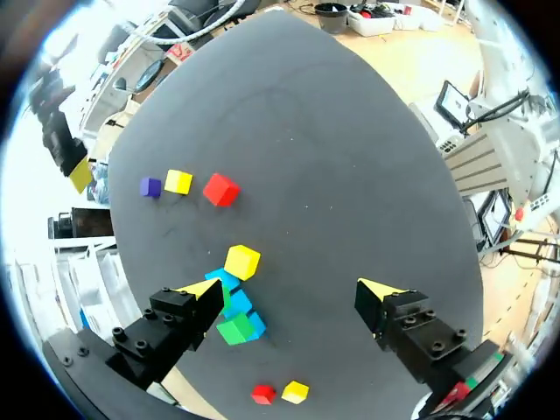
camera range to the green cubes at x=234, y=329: 6.8 inches
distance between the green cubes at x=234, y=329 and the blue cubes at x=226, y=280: 2.5 inches
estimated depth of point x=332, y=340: 8.0 inches
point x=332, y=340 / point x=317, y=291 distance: 3.2 inches
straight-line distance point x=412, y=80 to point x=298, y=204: 45.8 inches
